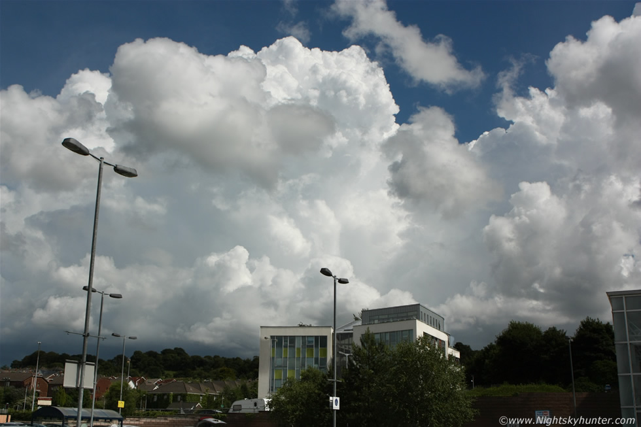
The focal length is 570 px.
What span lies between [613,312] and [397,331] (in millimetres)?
37353

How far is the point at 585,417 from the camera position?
41.0 metres

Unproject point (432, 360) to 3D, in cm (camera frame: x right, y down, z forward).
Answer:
(626, 822, 3184)

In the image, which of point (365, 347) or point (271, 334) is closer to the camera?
point (365, 347)

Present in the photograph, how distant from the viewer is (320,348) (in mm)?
74625

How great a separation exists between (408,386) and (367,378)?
8787 millimetres

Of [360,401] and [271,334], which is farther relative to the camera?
[271,334]

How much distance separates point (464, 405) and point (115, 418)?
32191 millimetres

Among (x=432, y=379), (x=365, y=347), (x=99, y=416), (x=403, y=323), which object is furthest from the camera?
(x=403, y=323)

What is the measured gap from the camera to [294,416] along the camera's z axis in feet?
149

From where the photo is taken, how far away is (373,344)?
40.8 m

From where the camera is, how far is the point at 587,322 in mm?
68688

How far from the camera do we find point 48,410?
1757 inches

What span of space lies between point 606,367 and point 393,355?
125 feet

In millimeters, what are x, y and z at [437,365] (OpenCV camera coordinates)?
(6506, 8456, 31781)

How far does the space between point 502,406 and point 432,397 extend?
16.4 m

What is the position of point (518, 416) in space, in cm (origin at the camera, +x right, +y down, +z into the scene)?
(1520, 1563, 4381)

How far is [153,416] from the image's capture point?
248 ft

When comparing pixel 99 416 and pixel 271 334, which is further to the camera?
pixel 271 334

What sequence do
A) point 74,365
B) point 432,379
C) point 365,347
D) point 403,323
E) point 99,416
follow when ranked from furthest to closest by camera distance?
point 403,323 → point 99,416 → point 365,347 → point 432,379 → point 74,365

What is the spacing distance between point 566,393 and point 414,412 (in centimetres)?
1773

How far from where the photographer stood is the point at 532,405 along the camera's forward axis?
1725 inches

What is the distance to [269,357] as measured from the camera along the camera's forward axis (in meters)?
76.7
